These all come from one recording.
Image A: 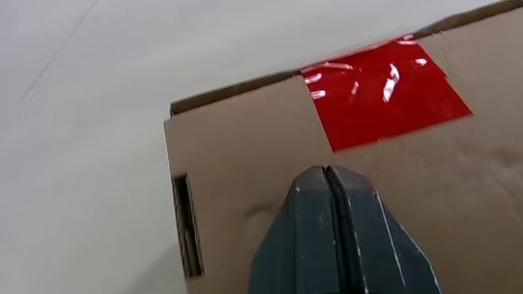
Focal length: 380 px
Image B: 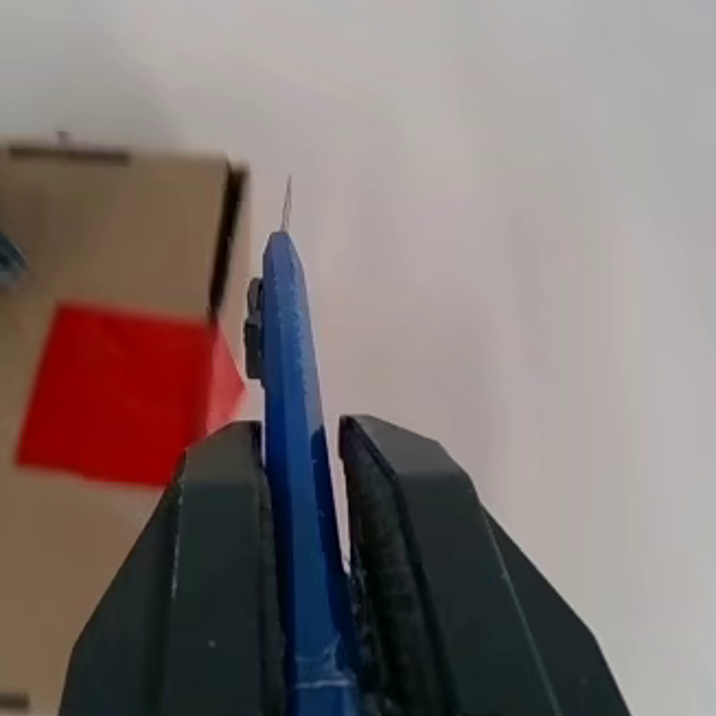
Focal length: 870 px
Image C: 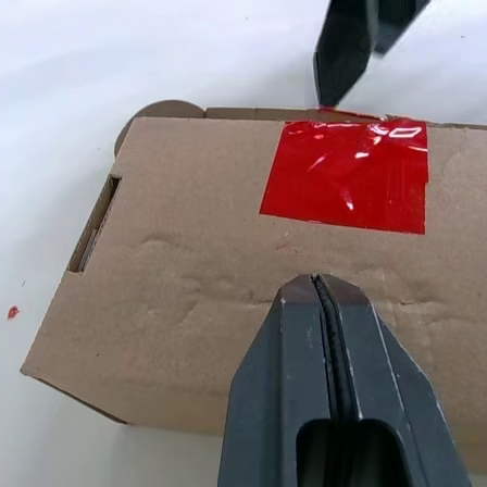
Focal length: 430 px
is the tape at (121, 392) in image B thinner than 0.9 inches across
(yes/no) No.
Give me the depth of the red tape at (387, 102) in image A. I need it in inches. It's roughly 5 inches from the lens.
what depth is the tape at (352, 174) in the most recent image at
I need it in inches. About 5 inches from the camera.
